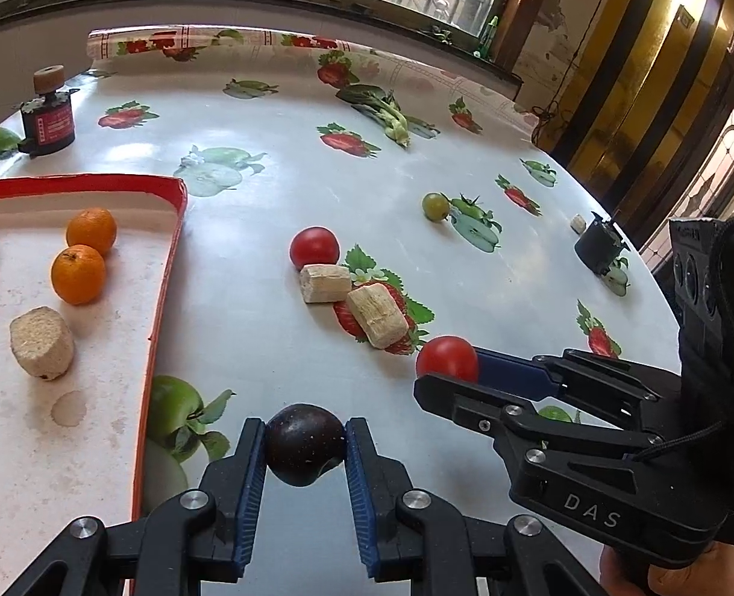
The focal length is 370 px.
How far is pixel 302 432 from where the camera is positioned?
0.11 m

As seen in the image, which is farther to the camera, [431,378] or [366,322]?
[366,322]

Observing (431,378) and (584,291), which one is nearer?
(431,378)

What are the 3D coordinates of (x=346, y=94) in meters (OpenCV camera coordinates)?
(-0.021, -0.326, 0.534)

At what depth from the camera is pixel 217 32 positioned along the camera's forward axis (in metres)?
0.42

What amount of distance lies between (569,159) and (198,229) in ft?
5.23

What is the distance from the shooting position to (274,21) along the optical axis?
1014 mm

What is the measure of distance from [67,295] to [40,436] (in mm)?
81

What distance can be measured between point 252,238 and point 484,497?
0.758 ft

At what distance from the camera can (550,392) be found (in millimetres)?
166

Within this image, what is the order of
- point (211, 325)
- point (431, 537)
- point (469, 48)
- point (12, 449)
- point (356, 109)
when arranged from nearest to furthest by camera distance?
point (431, 537) < point (12, 449) < point (211, 325) < point (356, 109) < point (469, 48)

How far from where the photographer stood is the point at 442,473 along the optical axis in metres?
0.19

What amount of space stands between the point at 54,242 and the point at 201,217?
0.11m

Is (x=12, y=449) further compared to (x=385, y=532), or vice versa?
(x=12, y=449)

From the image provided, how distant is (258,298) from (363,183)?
0.19 m

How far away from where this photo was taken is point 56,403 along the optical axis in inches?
5.15

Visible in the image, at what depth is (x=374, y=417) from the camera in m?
0.20

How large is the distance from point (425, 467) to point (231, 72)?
1.993 ft

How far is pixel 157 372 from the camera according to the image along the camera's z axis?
0.17 m

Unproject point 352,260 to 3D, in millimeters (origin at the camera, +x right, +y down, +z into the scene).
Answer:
(-10, -28, 277)

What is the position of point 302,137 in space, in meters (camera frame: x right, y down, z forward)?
(-0.068, -0.185, 0.395)

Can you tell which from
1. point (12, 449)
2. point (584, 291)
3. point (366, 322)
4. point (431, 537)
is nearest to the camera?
point (431, 537)

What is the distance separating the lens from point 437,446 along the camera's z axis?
200 mm
